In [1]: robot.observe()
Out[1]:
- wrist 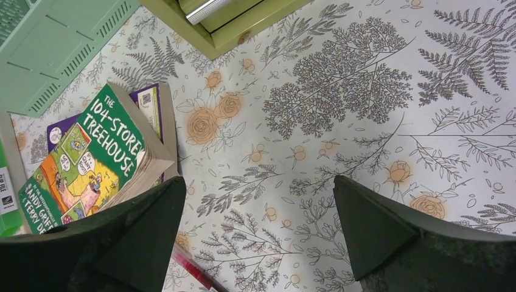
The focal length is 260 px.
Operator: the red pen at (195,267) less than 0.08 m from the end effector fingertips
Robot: no
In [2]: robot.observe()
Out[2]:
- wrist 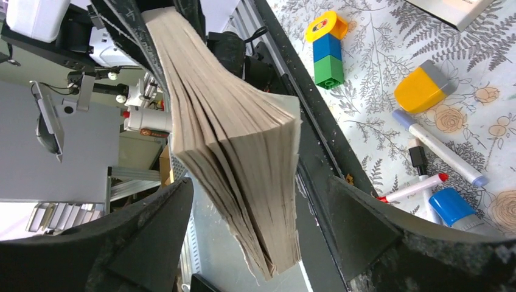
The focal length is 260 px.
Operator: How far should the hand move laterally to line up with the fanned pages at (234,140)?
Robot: 0.008 m to the left
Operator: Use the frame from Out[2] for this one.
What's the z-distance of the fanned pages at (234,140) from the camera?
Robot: approximately 0.094 m
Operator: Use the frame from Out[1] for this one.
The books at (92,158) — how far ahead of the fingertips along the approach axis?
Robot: approximately 0.100 m
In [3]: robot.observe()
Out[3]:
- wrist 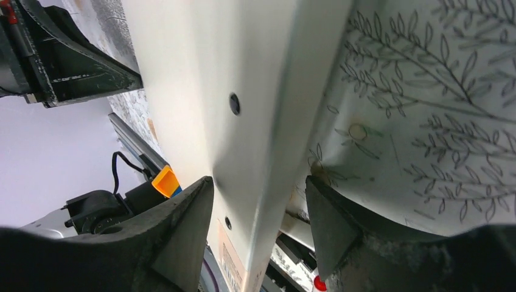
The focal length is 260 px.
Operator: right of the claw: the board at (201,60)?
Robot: no
